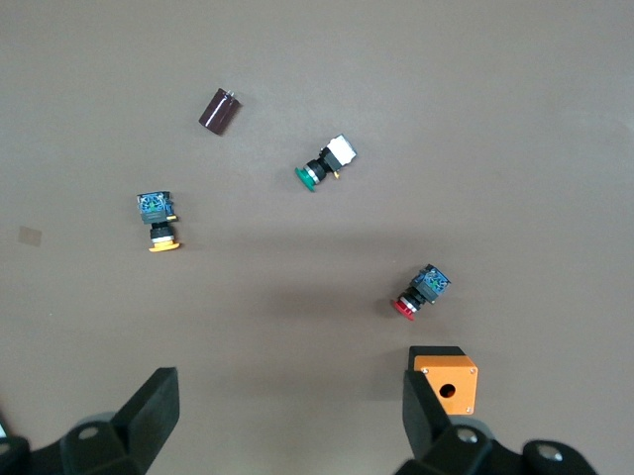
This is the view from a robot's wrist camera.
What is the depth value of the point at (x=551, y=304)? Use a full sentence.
Relative to the camera, the point at (x=551, y=304) sits at a depth of 559 millimeters.
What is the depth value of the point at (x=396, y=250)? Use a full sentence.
Relative to the camera, the point at (x=396, y=250) sits at a depth of 541 millimeters.
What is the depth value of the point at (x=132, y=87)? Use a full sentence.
Relative to the camera, the point at (x=132, y=87) sits at a depth of 497 millimeters.
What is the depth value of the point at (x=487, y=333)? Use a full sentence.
Relative to the camera, the point at (x=487, y=333) sits at a depth of 566 millimeters.
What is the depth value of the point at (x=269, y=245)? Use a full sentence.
Relative to the camera, the point at (x=269, y=245) sits at a depth of 537 millimeters.
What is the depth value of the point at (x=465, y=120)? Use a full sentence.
Relative to the camera, the point at (x=465, y=120) sits at a depth of 511 millimeters.
